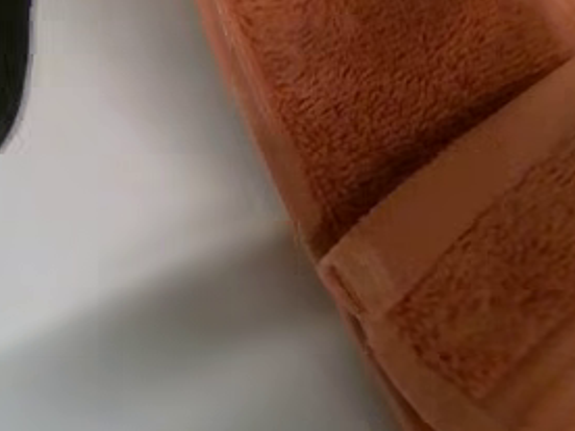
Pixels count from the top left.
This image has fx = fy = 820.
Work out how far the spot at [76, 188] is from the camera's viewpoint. Approximately 224 mm.
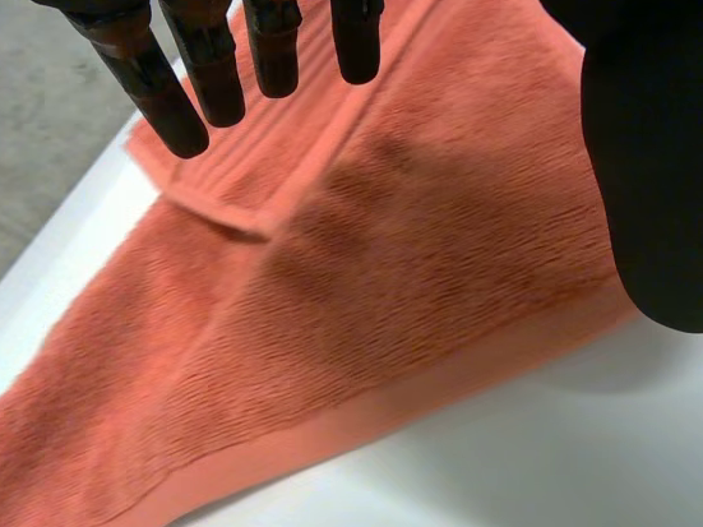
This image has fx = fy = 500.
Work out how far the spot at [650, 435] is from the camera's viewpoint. Approximately 117 mm.
